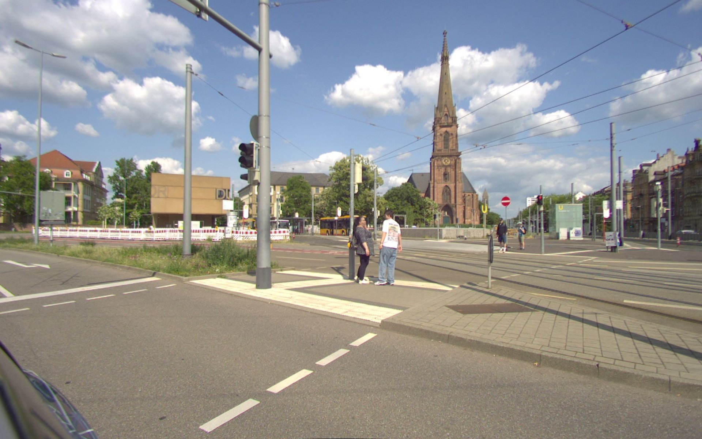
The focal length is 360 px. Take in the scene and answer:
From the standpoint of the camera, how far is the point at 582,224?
4273 centimetres

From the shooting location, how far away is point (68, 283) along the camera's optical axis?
9089 mm

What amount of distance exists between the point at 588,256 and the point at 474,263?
891cm

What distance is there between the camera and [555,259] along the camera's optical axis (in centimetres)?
1623

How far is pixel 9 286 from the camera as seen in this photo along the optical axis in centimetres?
873

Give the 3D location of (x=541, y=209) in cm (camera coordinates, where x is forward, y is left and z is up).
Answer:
(1936, -1040, 45)

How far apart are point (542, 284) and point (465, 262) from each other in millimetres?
5911

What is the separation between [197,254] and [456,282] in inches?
357

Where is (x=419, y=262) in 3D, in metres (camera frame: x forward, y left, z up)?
(15.07, -3.07, -1.75)

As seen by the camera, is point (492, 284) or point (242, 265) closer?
point (492, 284)

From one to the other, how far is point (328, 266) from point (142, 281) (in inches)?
250

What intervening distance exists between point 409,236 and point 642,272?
137 ft

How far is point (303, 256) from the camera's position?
1798cm

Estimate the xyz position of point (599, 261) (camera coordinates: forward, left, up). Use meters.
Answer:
(15.45, -10.75, -1.76)

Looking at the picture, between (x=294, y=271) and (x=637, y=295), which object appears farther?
(x=294, y=271)

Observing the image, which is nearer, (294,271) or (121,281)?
(121,281)

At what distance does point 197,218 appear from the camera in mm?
49515

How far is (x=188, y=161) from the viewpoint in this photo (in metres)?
13.3

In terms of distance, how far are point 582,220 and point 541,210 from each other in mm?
29155

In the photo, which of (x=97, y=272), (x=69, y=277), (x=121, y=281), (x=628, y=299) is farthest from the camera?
(x=97, y=272)

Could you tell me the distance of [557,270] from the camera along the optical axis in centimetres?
1176

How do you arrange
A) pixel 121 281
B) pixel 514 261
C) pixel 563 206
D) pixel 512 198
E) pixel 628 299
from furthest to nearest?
pixel 563 206
pixel 512 198
pixel 514 261
pixel 121 281
pixel 628 299

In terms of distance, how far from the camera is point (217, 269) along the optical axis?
35.8ft
